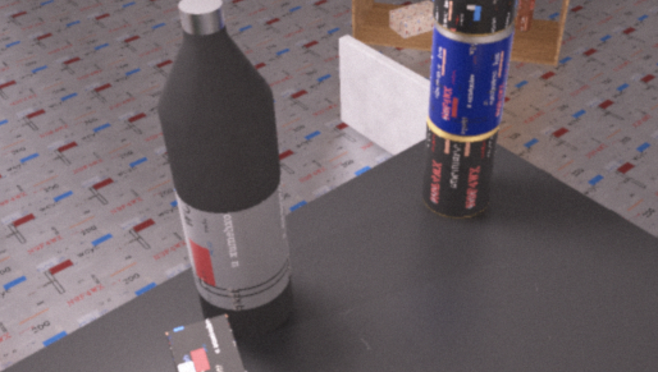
(1) Camera distance of the can at pixel [469, 81]? In inches, please.
Solution: 27.5 inches.
(2) From the bottle at pixel [227, 174], how far is the can at pixel [469, 81]? In inches, please.
Solution: 10.1 inches.
(3) Please verify whether the lens is less than 100 inches from point [30, 206]. (Y/N)
Solution: Y.
(4) So which is further, point [291, 155] or the bottle at pixel [227, 174]?
Solution: Point [291, 155].
(5) How far off is point [635, 49] from whoever took this picture? In inches, please.
Solution: 97.8 inches.
(6) What is the range offset of point [266, 325] behind point [209, 86]? In inches, please.
Solution: 6.0 inches.
